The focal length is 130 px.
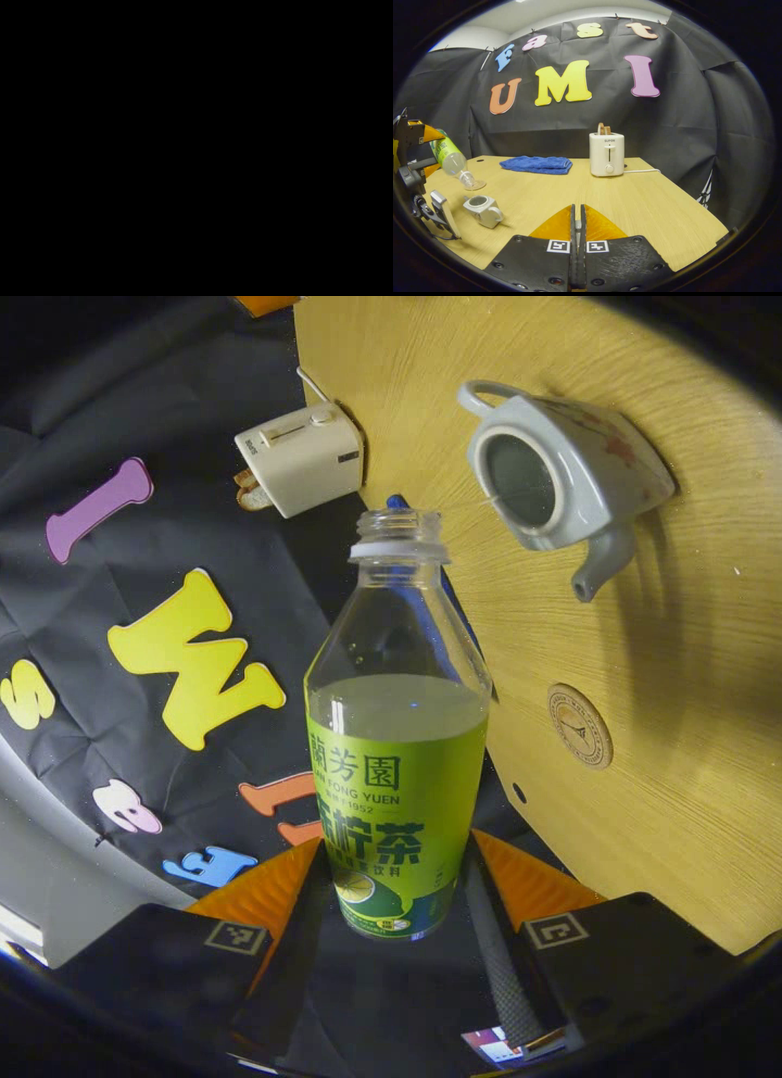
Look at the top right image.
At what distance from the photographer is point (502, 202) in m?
0.256

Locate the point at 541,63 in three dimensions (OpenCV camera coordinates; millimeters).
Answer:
(-303, -642, 674)

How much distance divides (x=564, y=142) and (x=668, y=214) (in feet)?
2.048

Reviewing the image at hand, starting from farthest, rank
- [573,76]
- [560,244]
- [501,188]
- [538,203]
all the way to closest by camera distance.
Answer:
[573,76], [501,188], [538,203], [560,244]

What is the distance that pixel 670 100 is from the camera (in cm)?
54.0

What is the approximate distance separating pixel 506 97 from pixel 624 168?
938mm

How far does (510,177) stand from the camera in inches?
17.34

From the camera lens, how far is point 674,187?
312 millimetres

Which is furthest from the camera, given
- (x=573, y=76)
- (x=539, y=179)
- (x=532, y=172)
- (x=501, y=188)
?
(x=573, y=76)

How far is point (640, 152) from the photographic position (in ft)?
2.190

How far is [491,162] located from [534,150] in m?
0.300

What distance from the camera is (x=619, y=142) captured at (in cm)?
43.4

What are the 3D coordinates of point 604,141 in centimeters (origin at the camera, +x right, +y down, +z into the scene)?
(5.7, -1.8, 43.4)

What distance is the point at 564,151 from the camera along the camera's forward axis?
72.2 centimetres

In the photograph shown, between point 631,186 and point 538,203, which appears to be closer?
point 538,203

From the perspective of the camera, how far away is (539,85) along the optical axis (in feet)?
2.289

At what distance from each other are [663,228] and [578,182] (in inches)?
12.60

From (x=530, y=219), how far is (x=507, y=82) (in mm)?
1053

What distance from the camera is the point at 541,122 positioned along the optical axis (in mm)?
717

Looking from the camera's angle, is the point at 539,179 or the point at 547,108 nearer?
the point at 539,179

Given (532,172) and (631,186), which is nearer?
(631,186)

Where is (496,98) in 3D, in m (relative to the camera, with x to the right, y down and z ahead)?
(-0.699, -0.430, 0.759)

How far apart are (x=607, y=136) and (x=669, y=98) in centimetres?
46.1
